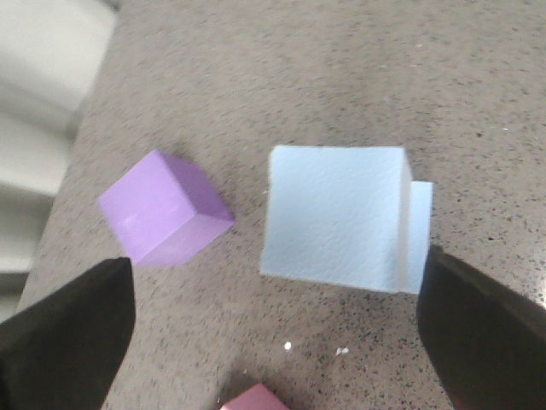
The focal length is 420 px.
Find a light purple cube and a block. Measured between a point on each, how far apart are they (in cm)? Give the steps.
Light purple cube: pixel (164, 209), depth ~ 28.0 cm
Block: pixel (339, 209), depth ~ 17.6 cm
Difference across the image ~ 10.1 cm
Depth difference = 28.0 - 17.6 = 10.4 cm
Straight-line distance = sqrt(difference across the image**2 + depth difference**2) = sqrt(10.1**2 + 10.4**2) = 14.5 cm
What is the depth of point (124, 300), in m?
0.096
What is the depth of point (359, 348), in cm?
27.9
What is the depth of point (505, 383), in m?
0.072
